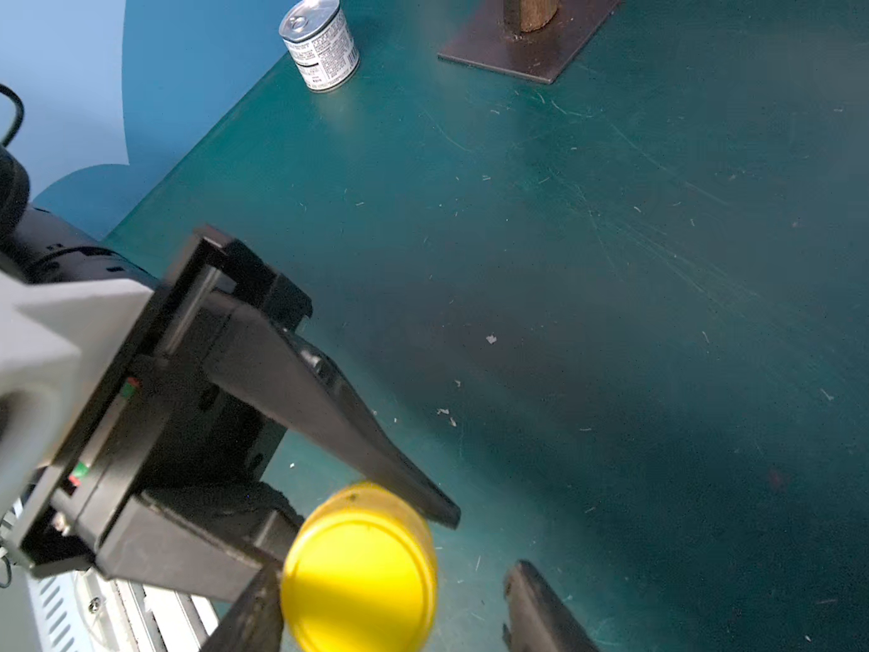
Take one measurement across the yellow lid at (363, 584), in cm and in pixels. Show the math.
Real size ≈ 3.2 cm
Opposite edges: (293, 544), (432, 625)
Size in pixels = √((432 − 293)² + (625 − 544)²) = 161 px
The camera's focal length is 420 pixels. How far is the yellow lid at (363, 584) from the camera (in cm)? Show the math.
Depth = focal length × real size ÷ size in pixels = 420 × 3.2 ÷ 161 = 8.3 cm
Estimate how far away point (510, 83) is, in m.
0.408
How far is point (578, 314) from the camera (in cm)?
29.3
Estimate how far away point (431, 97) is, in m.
0.440
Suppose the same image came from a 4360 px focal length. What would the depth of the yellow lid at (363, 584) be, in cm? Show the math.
Depth = focal length × real size ÷ size in pixels = 4360 × 3.2 ÷ 161 = 86.7 cm
